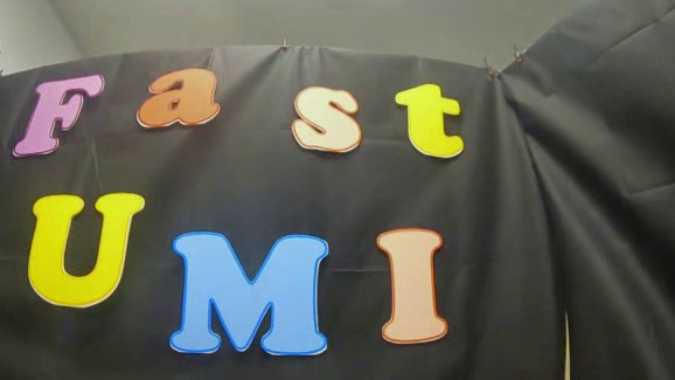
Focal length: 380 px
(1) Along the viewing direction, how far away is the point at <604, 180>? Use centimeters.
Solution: 70.0 centimeters
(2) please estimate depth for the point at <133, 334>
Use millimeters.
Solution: 681 millimeters
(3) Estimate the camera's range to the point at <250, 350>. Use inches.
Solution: 27.6 inches
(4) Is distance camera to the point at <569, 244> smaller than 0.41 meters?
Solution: Nope
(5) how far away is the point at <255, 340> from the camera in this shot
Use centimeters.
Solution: 71.0 centimeters
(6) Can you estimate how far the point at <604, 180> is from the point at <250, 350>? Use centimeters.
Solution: 89.4 centimeters
